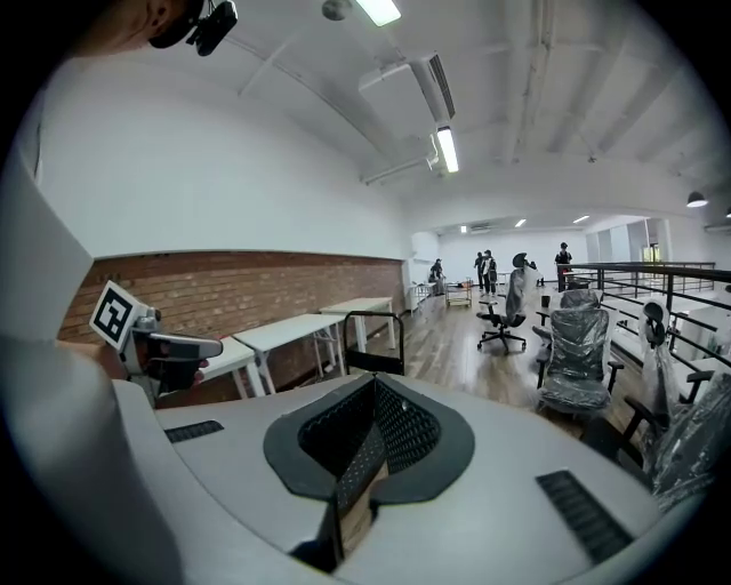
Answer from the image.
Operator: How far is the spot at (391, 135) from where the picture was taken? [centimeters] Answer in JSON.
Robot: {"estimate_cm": 210.4}
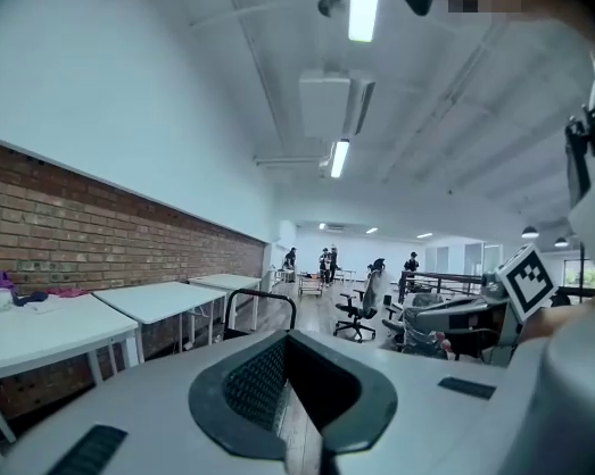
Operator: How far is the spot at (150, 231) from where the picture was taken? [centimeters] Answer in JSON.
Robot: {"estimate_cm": 110.2}
